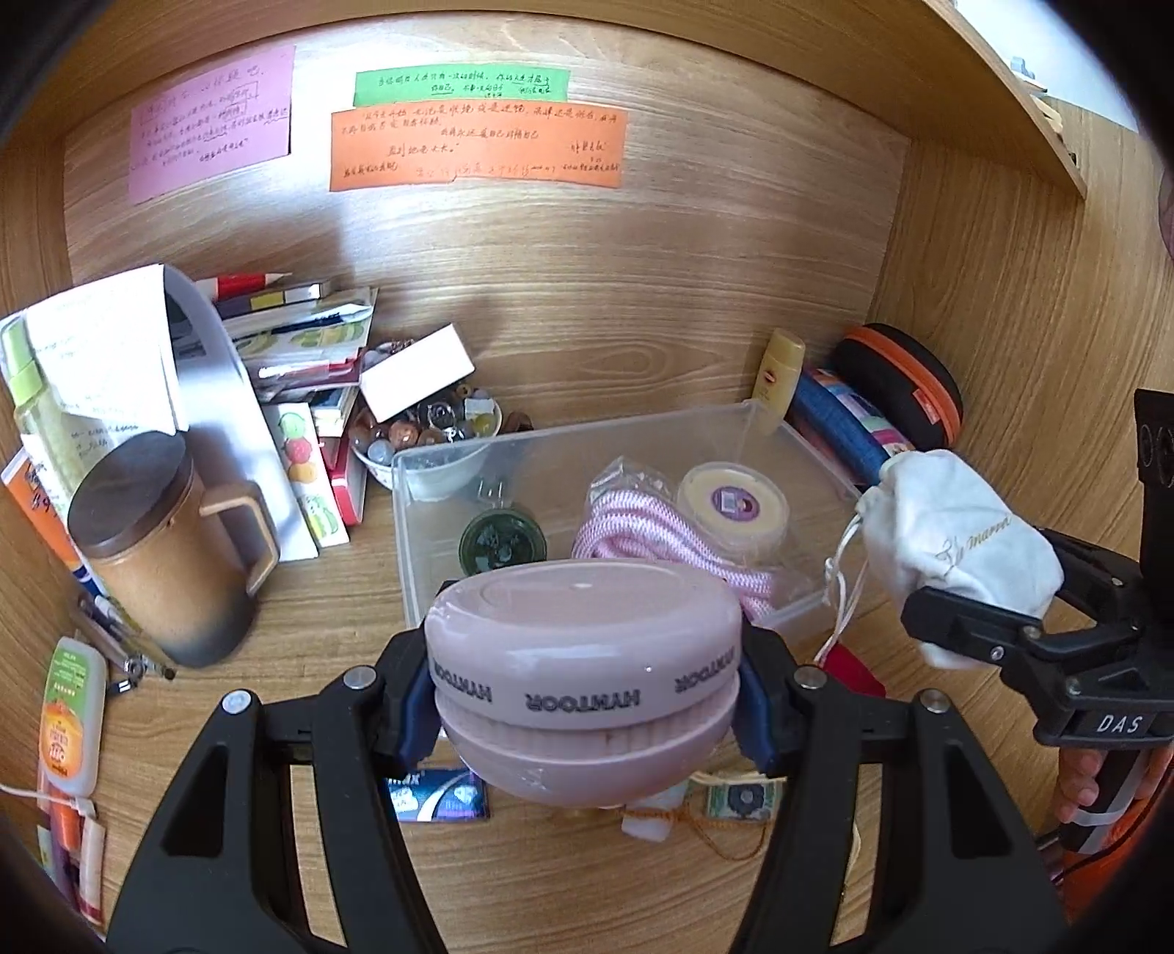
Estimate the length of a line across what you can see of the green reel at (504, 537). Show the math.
True size: about 3.9 cm
Opposite edges: (458, 547), (540, 530)
Size in pixels = sqrt((540 - 458)^2 + (547 - 530)^2) = 84 px
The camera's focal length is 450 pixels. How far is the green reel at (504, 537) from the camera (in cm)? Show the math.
Depth = focal length * true size / size in pixels = 450 * 3.9 / 84 = 20.9 cm
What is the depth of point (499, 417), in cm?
30.7
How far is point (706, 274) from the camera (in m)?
0.35
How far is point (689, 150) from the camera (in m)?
0.28
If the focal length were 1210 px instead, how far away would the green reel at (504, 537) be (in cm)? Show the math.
Depth = focal length * true size / size in pixels = 1210 * 3.9 / 84 = 56.2 cm
